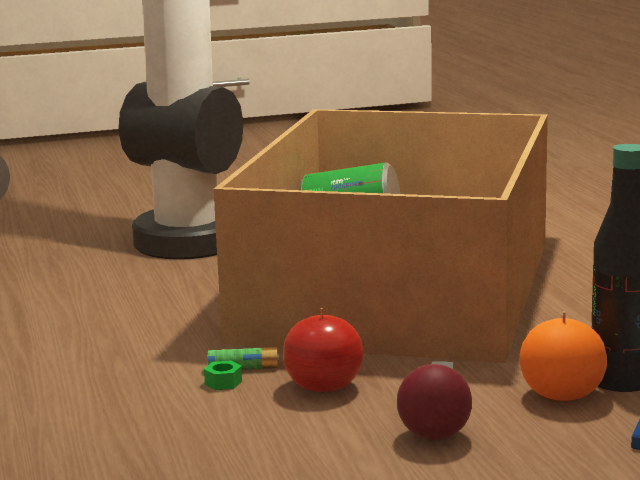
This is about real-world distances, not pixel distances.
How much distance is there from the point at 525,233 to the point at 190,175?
457 millimetres

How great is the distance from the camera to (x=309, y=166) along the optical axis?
175.0 centimetres

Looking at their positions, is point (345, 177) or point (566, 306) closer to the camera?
point (566, 306)

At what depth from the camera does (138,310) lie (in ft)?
5.154

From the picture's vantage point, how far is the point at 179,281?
5.464 ft

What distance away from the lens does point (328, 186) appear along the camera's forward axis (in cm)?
165.0

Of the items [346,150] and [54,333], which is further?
[346,150]

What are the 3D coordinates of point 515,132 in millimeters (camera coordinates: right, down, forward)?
(243, -134, 1717)

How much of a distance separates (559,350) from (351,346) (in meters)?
0.194

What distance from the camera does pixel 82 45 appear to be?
2714 mm

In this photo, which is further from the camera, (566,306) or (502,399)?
(566,306)

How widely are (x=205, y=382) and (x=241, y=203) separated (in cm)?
18.8

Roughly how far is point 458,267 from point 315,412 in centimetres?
21.2

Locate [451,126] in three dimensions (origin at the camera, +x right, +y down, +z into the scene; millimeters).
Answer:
(165, -143, 1736)

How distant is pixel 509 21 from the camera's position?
143.07 inches

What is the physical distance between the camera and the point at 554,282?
63.78 inches

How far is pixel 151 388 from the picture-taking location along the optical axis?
1354mm

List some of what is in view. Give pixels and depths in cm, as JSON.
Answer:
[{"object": "nut", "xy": [223, 375], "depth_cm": 134.1}, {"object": "battery", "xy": [247, 357], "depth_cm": 138.2}]
